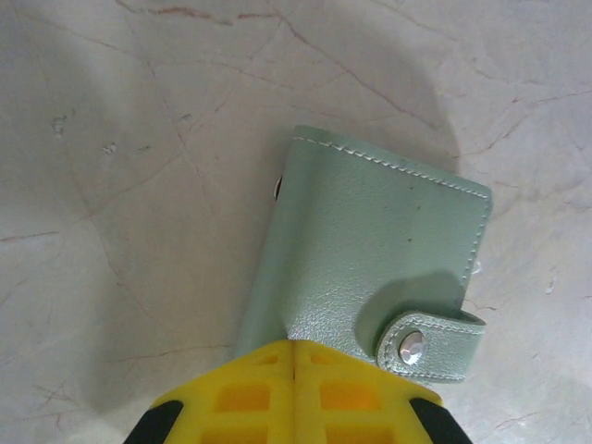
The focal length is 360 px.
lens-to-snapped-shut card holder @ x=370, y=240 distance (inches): 3.8
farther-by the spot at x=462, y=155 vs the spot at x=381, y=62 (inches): 0.8
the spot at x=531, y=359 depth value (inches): 6.7
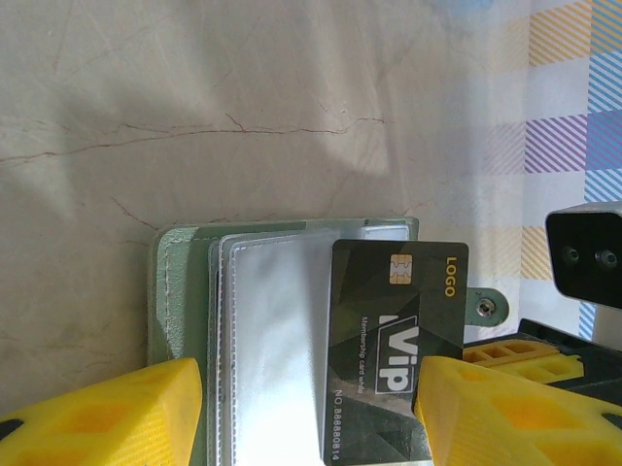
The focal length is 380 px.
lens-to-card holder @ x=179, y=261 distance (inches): 3.6
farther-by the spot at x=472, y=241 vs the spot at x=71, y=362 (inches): 10.3
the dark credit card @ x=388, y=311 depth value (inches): 5.5
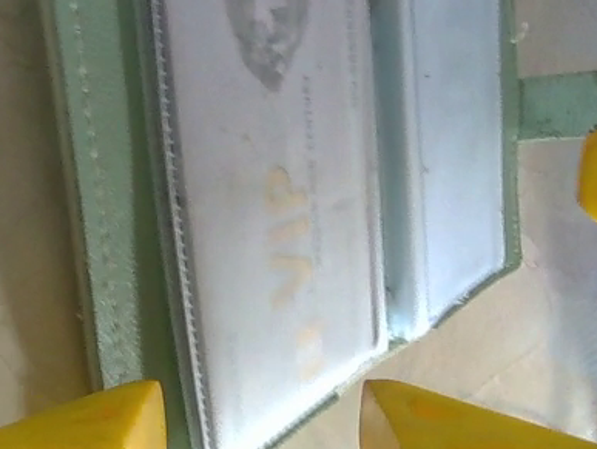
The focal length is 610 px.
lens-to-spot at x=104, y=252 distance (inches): 3.6
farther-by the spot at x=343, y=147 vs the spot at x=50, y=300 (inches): 1.4
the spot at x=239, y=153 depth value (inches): 4.1
